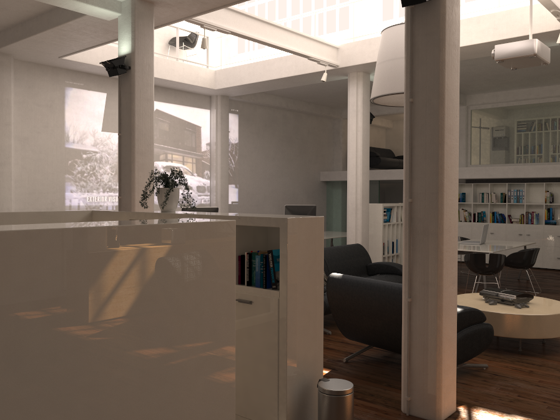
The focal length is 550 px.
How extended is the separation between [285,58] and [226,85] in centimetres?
209

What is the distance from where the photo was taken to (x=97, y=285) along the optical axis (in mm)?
3346

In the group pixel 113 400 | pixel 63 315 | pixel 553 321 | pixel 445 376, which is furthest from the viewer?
pixel 553 321

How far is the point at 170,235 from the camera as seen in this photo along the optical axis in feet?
12.4

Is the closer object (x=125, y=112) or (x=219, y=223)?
(x=219, y=223)

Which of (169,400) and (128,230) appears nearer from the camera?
(128,230)

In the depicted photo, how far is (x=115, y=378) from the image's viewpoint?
346 centimetres

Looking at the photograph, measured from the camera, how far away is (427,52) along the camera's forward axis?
516 cm

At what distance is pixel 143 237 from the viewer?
3599 millimetres

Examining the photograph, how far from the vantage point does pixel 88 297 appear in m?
3.30

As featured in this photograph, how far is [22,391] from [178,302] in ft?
3.73

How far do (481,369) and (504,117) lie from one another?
489 inches

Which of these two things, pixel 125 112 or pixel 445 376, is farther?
pixel 125 112

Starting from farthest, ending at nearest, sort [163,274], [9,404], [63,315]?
[163,274]
[63,315]
[9,404]

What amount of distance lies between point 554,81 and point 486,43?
6.36 metres

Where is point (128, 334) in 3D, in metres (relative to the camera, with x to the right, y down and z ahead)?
(-0.96, 0.80, 3.53)

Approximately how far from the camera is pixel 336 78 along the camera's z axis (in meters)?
13.7

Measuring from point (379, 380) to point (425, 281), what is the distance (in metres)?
1.71

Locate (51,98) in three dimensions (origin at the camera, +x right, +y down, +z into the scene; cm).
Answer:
(-518, -252, 1246)

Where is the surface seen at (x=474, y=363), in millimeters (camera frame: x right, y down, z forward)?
(2448, 1931, 7006)

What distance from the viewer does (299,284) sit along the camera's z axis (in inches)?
192

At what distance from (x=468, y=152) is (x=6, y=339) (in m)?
17.0

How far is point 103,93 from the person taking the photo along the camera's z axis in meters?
13.5
